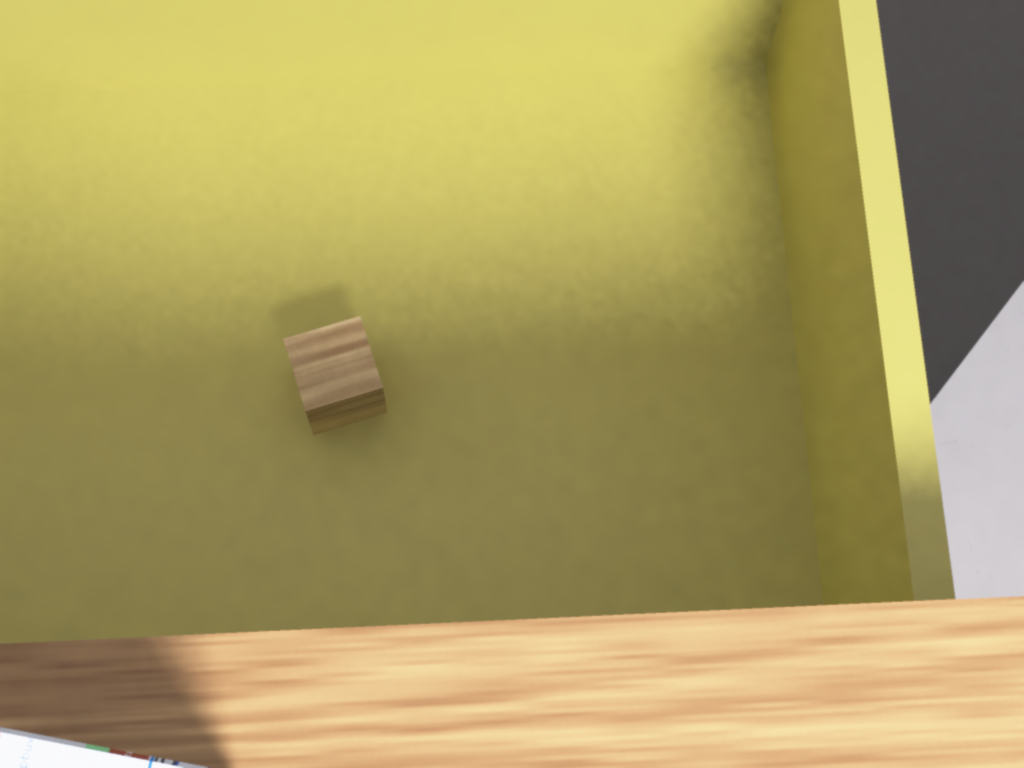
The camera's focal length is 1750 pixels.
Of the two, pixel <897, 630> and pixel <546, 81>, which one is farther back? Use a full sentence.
Out of pixel <897, 630> and pixel <546, 81>, the one further from the camera is pixel <546, 81>.
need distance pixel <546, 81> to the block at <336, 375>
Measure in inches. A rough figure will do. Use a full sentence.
The straight-line distance between pixel <546, 81> and the block at <336, 375> is 4 inches.
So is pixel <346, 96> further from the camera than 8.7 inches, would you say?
Yes
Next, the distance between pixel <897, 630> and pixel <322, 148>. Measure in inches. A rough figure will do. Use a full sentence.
The actual distance between pixel <897, 630> and pixel <322, 148> is close to 9 inches.
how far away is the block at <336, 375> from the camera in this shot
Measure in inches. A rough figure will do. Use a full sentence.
The distance between the camera and the block at <336, 375> comes out to 16 inches.
